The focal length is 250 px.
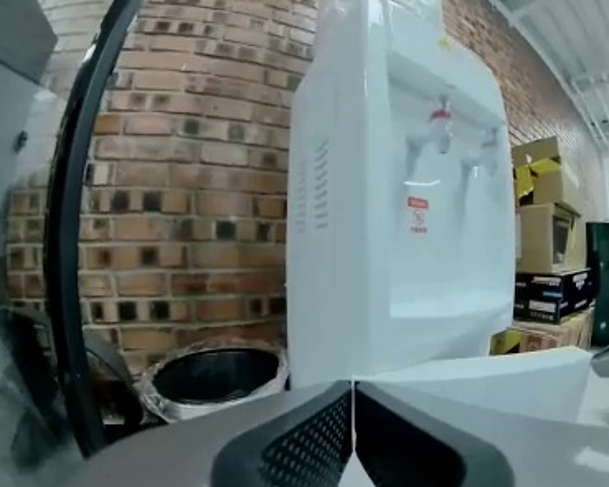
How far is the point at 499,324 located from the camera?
28.3cm

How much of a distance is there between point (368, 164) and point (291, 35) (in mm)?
701

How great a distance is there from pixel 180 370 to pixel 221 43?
2.612ft

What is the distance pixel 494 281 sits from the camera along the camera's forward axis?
30.7cm

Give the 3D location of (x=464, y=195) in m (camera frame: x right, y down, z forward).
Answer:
(0.223, -0.072, 0.303)

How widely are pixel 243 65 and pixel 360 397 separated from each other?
2.500ft

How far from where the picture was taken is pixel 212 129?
22.47 inches

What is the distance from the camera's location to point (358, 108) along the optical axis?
23.3cm

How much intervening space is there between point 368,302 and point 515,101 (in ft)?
5.888

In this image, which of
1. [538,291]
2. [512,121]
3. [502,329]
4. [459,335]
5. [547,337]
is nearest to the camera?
[459,335]

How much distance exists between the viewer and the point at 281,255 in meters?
0.614

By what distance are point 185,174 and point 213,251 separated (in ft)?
0.616

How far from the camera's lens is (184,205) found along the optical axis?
549 mm

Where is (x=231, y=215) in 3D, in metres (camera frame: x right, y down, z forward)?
(-0.169, -0.066, 0.581)

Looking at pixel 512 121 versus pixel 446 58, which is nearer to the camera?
pixel 446 58

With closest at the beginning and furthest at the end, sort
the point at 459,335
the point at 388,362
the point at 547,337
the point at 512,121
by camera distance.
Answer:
1. the point at 388,362
2. the point at 459,335
3. the point at 547,337
4. the point at 512,121

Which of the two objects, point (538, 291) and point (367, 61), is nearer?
point (367, 61)

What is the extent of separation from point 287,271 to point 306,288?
104mm

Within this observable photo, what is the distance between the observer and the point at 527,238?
610mm

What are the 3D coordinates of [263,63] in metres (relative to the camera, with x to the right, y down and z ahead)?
(-0.127, -0.490, 0.612)

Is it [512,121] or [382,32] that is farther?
[512,121]

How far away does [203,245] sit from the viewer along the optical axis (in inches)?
22.02

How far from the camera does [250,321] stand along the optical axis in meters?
0.582
